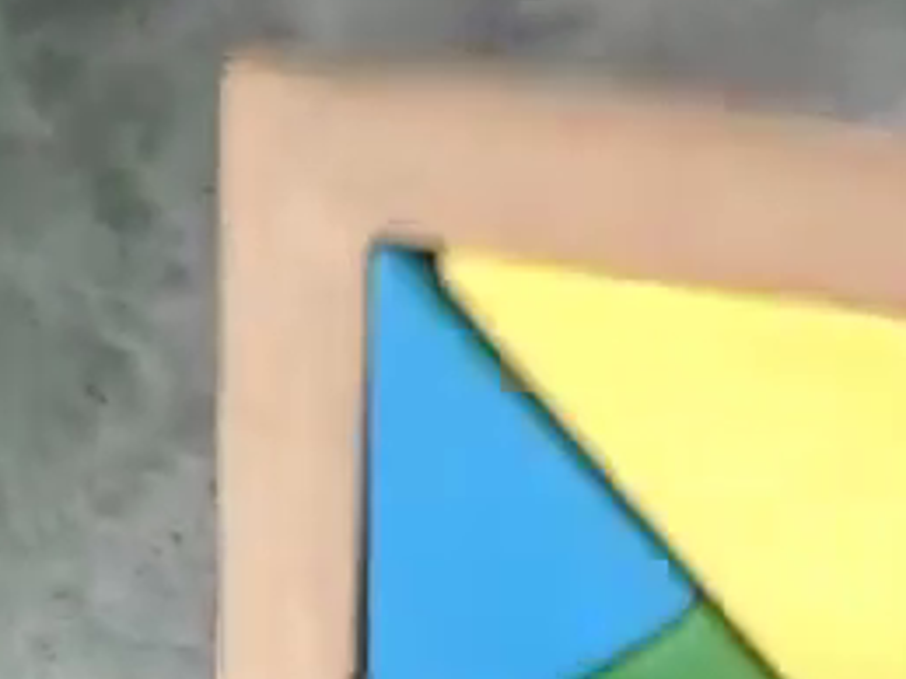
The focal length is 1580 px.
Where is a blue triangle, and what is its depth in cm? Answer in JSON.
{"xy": [515, 575], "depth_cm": 11.9}
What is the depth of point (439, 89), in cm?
10.5
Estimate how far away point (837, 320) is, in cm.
10.8
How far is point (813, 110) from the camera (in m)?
0.109
